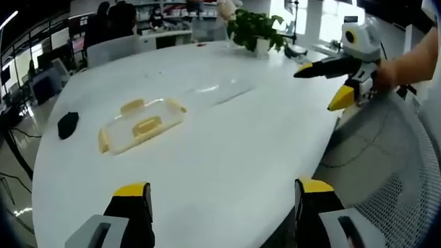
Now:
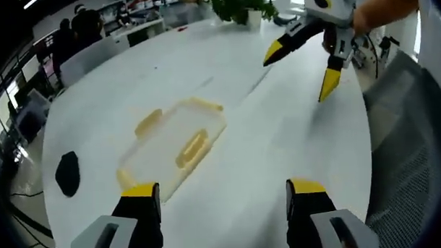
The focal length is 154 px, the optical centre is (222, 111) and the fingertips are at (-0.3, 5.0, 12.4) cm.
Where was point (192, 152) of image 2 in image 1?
[145, 128]
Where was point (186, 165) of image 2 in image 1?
[139, 135]
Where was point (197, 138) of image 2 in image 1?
[152, 120]
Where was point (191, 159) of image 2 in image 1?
[144, 133]
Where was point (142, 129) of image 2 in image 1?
[126, 110]
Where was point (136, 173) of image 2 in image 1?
[110, 134]
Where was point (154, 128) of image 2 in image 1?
[134, 111]
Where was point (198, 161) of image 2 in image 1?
[150, 137]
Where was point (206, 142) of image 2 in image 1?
[159, 126]
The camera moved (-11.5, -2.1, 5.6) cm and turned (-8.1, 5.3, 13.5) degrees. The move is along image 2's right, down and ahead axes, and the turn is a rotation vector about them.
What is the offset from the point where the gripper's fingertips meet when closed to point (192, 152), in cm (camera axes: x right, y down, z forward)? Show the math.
Match in image 1: (145, 128)
Lens distortion: too large to triangulate
Estimated depth ≈ 18.1 cm
Right of the camera ≈ -3.7 cm
Down from the camera ≈ 4.9 cm
From the fingertips = (right, down, depth) − fingertips = (-3.7, 4.9, 18.1) − (-0.3, 5.0, 12.4) = (-3.4, -0.1, 5.7) cm
Between the fingers? no
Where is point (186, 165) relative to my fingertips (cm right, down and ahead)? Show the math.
Match in image 1: (139, 135)
Lens distortion: too large to triangulate
Estimated depth ≈ 17.6 cm
Right of the camera ≈ -4.4 cm
Down from the camera ≈ 6.5 cm
From the fingertips = (right, down, depth) − fingertips = (-4.4, 6.5, 17.6) − (-0.3, 5.0, 12.4) = (-4.1, 1.5, 5.2) cm
Between the fingers? no
